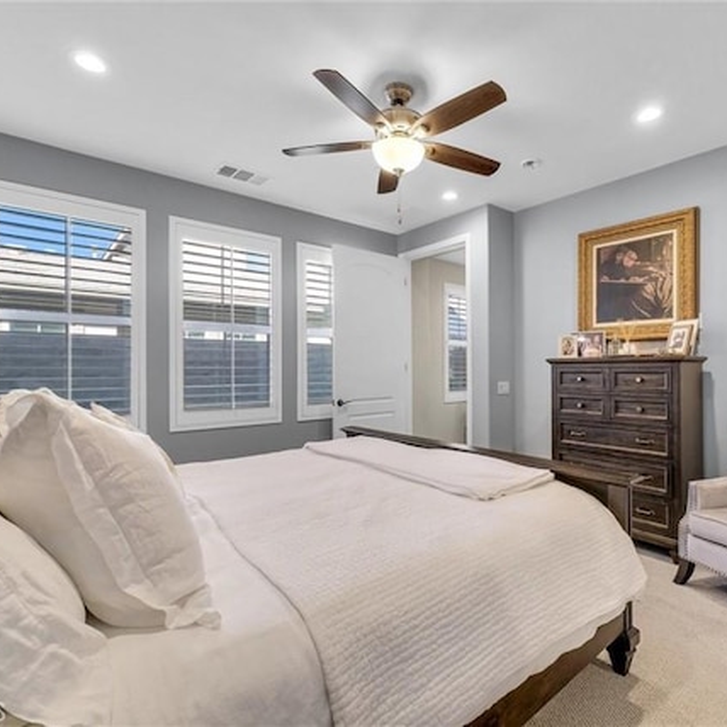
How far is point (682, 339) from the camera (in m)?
3.107
